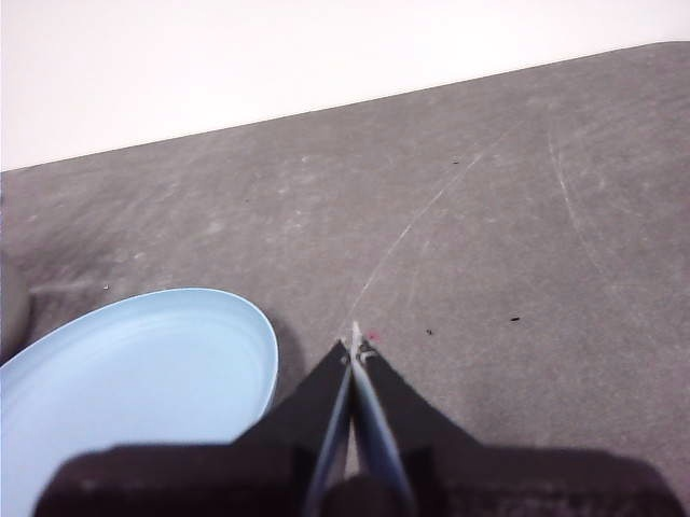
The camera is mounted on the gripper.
Tell me how far into the scene the surface at 582,46 sits, measured from the camera.
Answer: ~70.1 cm
Tell me how far into the scene the surface at 152,162 sits, measured from the camera.
Answer: ~69.7 cm
Tell me how far into the scene the surface at 122,122 sits, measured from the camera.
Answer: ~77.8 cm
Tell me how far into the scene the surface at 119,50 sits, measured from the camera.
Answer: ~71.9 cm
Tell me how far into the scene the surface at 472,109 sits, measured from the camera.
Answer: ~61.6 cm
Tell me how far into the scene the surface at 298,119 sits, measured from the camera.
Answer: ~73.2 cm
What's the straight distance from the surface at 472,109 over to the surface at 122,122?
Answer: ~54.4 cm
